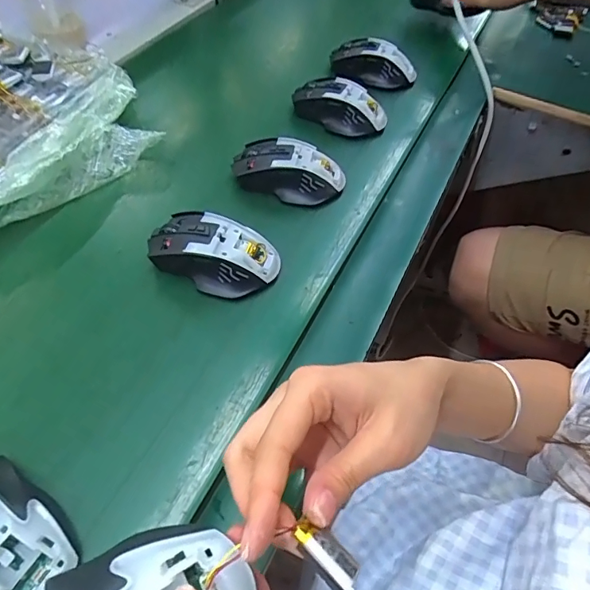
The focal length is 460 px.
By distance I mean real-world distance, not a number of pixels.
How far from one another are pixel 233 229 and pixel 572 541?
31.6cm

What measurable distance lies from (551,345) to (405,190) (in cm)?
44.5

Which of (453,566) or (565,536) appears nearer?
(565,536)

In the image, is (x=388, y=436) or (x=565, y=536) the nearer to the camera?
(x=388, y=436)

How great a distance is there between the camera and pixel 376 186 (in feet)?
1.65

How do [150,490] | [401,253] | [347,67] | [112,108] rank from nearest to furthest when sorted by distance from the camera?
[150,490] < [401,253] < [112,108] < [347,67]

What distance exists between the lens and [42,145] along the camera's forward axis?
0.43 metres

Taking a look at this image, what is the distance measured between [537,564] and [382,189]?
1.184ft

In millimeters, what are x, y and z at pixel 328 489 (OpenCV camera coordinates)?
(15, 86, 203)

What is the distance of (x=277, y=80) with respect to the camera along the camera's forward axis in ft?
2.95

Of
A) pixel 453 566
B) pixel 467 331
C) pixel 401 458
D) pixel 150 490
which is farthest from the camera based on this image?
pixel 467 331

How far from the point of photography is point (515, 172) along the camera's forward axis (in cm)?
70.8

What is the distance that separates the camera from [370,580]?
40.3 centimetres

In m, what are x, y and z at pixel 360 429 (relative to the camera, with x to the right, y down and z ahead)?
(0.032, 0.065, 0.222)

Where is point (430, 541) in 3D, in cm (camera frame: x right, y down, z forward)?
(10.6, 19.2, 36.0)

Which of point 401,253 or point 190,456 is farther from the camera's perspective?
point 401,253

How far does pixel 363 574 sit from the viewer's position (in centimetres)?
40.6

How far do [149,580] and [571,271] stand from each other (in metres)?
0.70

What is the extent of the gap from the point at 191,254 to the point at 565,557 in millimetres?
313

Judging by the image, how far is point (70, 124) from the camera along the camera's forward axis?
1.439 feet

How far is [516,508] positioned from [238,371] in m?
0.23

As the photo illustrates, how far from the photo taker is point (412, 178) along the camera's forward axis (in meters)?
0.50

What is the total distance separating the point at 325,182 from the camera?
18.42 inches
